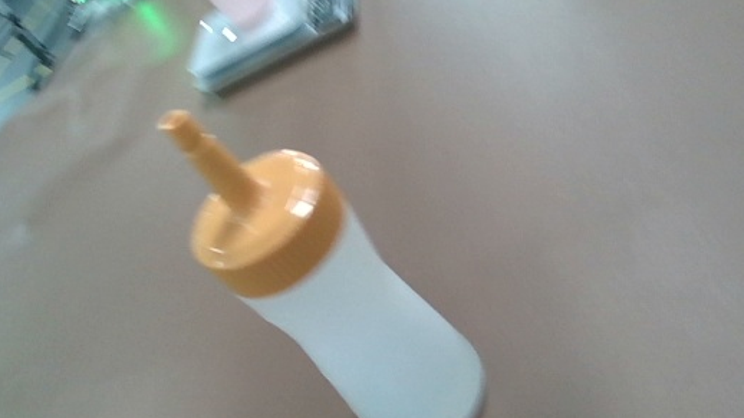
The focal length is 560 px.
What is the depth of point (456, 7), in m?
0.519
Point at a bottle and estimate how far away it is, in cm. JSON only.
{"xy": [276, 231], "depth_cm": 17.2}
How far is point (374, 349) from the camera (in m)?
0.218
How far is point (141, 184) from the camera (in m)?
0.595
